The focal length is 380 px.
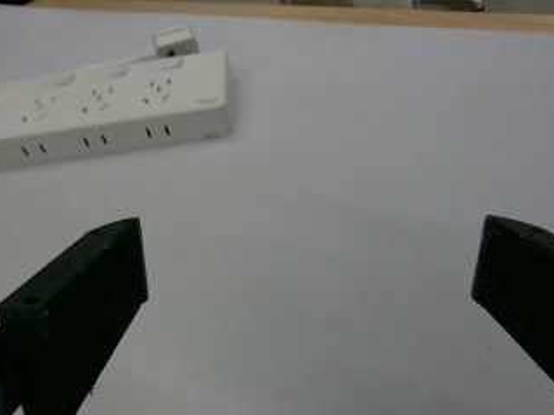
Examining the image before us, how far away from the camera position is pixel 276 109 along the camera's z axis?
277 millimetres

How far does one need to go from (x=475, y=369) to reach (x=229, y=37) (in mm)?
357

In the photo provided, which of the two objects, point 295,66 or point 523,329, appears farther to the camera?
point 295,66

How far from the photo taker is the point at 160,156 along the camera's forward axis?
0.254 m

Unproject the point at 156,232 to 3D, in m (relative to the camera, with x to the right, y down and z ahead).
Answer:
(-0.066, 0.014, 0.206)

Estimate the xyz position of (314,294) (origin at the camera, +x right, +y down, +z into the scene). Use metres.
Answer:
(0.017, 0.039, 0.169)

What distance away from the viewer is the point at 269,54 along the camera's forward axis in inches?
13.51

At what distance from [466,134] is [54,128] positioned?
0.266 metres

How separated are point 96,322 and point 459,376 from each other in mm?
129

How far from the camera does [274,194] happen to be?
0.216 meters

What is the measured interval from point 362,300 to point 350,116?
0.141 meters

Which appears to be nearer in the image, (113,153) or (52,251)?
(52,251)

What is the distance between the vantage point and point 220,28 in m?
0.400

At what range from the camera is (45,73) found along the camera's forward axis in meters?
0.372

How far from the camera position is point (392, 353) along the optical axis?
0.484 feet

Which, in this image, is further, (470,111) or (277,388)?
(470,111)

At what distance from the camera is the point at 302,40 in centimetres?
35.5

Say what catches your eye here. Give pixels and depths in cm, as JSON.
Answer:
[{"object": "power strip", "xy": [83, 111], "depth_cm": 26.0}]
